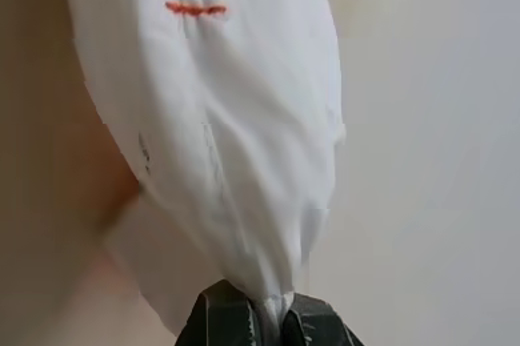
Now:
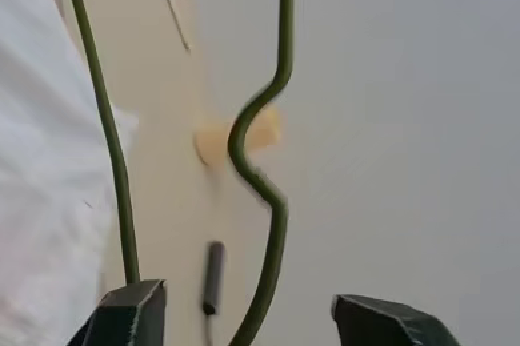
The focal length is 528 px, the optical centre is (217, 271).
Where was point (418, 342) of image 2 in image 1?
on the gripper
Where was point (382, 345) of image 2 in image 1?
on the gripper
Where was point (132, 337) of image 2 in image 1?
on the gripper
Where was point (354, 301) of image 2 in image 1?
on the gripper
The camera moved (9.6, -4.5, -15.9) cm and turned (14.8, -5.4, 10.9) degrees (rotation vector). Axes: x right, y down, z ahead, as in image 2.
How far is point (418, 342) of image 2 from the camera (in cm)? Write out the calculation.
Same point in image 1: it moves with the camera, so can't triangulate
Estimated depth ~ 7.2 cm
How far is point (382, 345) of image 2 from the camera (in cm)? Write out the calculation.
Same point in image 1: it moves with the camera, so can't triangulate
Estimated depth ~ 8.1 cm
